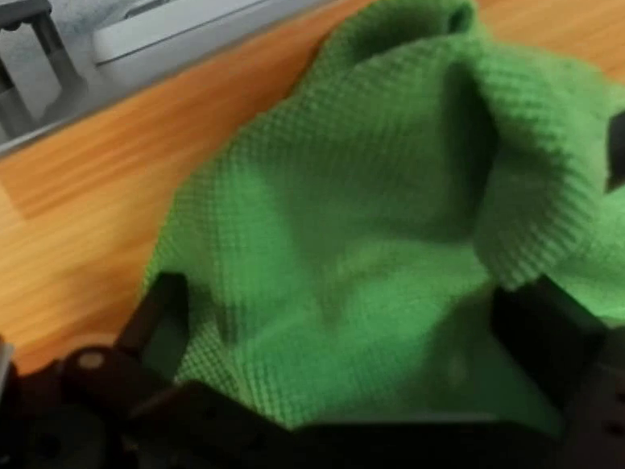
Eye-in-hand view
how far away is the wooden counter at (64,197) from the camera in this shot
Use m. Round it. 0.14 m
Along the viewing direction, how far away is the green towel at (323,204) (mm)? 134 mm
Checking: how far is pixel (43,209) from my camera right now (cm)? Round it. 14 cm
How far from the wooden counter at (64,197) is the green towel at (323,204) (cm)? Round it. 6 cm
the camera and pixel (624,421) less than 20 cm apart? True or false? true
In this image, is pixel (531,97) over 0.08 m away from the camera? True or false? true
